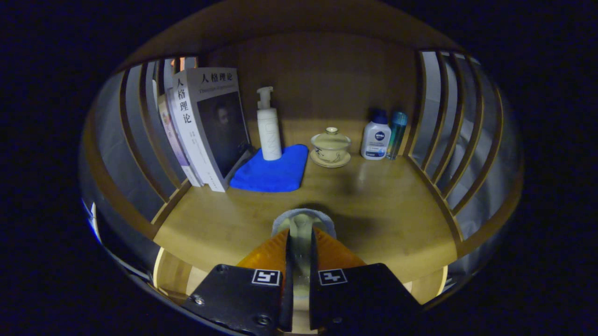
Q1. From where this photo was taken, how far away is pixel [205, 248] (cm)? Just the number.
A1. 15.4

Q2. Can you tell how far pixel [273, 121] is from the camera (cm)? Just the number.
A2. 28.9

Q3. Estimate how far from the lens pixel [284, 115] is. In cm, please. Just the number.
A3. 31.7

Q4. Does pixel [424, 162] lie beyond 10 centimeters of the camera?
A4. yes

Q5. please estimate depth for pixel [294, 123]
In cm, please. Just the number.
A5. 32.9

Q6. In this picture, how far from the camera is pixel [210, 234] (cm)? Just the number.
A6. 17.7

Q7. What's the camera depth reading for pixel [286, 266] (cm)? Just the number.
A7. 7.8

